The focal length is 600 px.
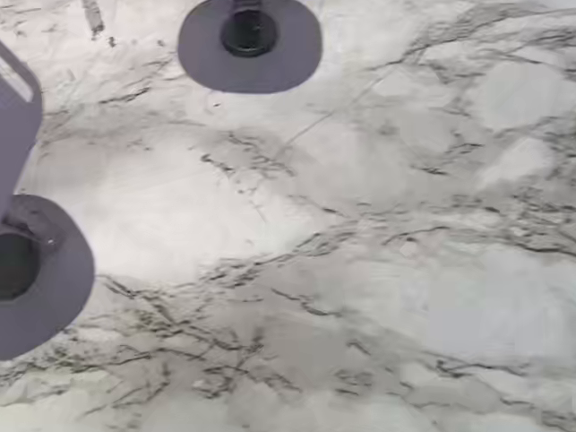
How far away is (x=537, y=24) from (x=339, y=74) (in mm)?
114

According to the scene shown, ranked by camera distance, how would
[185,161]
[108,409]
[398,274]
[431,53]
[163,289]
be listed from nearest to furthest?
[108,409]
[163,289]
[398,274]
[185,161]
[431,53]

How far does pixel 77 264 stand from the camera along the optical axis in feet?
0.940

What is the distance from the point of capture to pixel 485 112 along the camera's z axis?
37.3 cm

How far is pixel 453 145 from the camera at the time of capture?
0.357 m

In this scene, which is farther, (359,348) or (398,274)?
(398,274)

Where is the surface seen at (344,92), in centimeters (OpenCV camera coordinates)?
(2.6, -6.5, 37.1)

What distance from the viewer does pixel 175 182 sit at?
0.322 m

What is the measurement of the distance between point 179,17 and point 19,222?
0.594 feet

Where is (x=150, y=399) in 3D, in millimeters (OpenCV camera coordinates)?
(-59, 74, 259)

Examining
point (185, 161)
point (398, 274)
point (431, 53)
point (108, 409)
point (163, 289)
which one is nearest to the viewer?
point (108, 409)

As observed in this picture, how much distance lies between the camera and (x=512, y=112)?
37.4 centimetres

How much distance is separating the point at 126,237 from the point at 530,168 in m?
0.198

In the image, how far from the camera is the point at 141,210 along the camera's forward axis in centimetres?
31.0

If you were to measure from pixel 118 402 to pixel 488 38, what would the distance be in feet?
0.936

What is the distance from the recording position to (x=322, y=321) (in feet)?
0.958

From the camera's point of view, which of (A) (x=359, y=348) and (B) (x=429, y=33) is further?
(B) (x=429, y=33)

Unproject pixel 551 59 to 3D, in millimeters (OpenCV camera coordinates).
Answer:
(130, -80, 398)

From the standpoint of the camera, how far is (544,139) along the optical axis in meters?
0.366

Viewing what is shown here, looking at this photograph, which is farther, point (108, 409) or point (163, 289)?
point (163, 289)

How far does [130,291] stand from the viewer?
0.930ft

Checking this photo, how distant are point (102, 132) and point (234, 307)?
0.125 meters

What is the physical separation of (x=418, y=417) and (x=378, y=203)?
9.8cm
